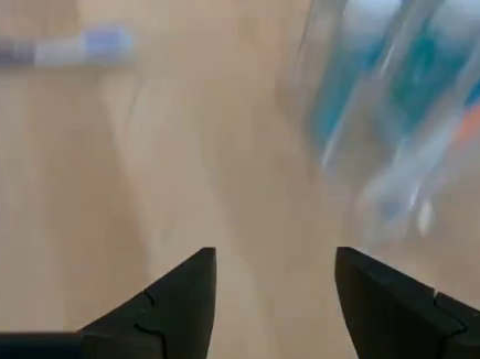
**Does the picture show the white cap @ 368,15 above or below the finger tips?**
Above.

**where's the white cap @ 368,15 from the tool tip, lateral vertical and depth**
Right 43 millimetres, up 76 millimetres and forward 71 millimetres.

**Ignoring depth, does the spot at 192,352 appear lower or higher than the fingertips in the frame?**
Lower.

